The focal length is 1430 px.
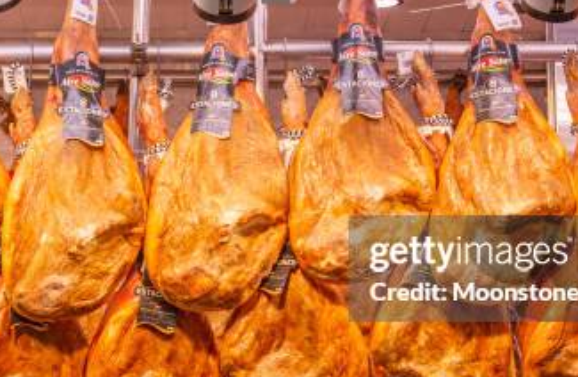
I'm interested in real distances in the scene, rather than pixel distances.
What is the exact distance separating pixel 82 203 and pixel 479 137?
945 mm

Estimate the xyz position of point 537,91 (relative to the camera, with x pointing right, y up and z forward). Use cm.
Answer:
(107, 42, 617)

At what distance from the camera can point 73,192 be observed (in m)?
3.30

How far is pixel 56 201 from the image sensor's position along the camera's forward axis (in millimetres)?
3293

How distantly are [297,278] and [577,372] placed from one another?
0.73 meters

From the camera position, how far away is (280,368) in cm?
345

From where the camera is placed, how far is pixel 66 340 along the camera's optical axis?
3.62 metres

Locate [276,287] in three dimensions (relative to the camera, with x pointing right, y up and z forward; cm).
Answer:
(-3, -24, 346)

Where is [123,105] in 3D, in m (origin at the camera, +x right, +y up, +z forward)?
(-0.46, 0.23, 3.93)

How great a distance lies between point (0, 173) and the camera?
3.42m

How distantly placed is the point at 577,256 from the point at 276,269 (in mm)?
714

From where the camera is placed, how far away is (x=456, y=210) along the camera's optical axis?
3346mm

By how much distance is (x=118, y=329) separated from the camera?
351 cm

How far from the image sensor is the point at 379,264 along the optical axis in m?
3.30

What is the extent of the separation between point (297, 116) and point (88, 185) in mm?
631

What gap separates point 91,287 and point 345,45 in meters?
0.84

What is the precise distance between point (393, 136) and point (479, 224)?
0.99ft

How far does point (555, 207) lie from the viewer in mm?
3293
